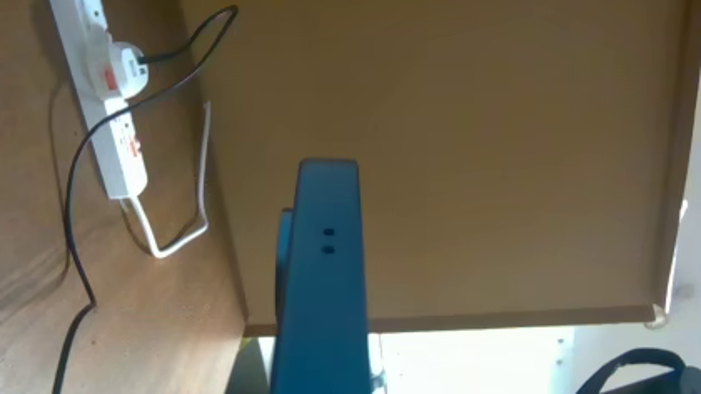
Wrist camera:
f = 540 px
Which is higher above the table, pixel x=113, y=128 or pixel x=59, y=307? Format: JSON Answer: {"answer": "pixel x=113, y=128"}
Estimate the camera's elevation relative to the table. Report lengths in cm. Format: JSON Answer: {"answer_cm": 27.7}
